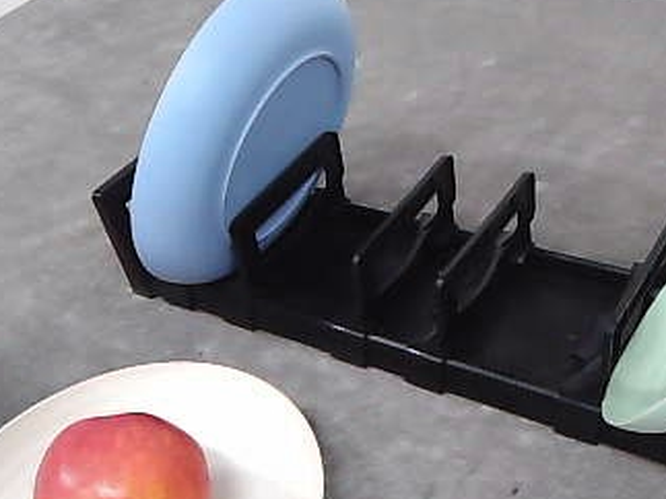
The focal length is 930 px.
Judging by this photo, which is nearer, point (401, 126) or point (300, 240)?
point (300, 240)

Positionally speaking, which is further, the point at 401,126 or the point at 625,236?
the point at 401,126

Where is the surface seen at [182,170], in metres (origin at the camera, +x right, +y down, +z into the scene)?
(-0.075, -0.039, 0.477)

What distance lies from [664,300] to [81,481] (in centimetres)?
30.5

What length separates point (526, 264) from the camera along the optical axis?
55.3 cm

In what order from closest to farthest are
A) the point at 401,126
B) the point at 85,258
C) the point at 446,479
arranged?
the point at 446,479 < the point at 85,258 < the point at 401,126

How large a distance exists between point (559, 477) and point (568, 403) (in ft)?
0.12

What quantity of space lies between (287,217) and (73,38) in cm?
46.6

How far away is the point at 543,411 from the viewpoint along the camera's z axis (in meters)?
0.46

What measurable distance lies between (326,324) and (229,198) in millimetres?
88

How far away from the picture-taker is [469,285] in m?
0.51

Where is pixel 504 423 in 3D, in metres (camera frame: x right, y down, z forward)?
(0.089, 0.090, 0.474)

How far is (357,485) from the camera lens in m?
0.46

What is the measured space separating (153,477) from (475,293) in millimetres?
207

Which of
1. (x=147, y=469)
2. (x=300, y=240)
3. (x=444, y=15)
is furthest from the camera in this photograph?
(x=444, y=15)

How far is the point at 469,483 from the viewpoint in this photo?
44.9 centimetres

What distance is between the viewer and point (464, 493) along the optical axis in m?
0.45

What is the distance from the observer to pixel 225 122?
1.575 ft

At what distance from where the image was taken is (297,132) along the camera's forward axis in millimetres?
549

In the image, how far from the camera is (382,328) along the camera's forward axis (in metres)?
0.53

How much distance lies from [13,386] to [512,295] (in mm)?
301

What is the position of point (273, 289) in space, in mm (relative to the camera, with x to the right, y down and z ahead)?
(-36, 25, 569)

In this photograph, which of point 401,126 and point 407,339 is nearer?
point 407,339
